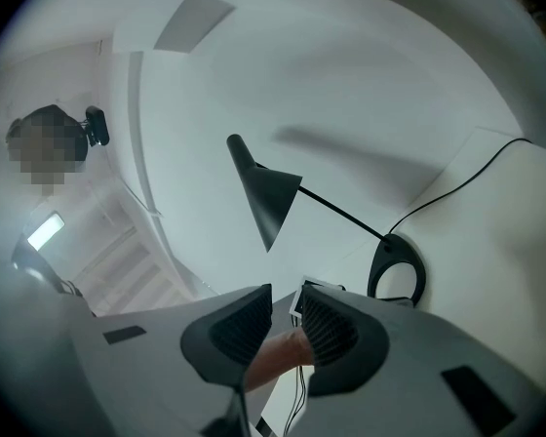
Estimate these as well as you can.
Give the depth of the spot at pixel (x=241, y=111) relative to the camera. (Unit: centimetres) 36.2
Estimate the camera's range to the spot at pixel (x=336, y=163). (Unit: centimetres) 33.2
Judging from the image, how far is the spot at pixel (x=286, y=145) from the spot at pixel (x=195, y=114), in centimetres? 36.7
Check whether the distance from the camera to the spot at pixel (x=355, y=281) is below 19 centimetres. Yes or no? no
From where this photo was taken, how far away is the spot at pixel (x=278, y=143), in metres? 0.373
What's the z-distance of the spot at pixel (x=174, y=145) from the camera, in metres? 0.576
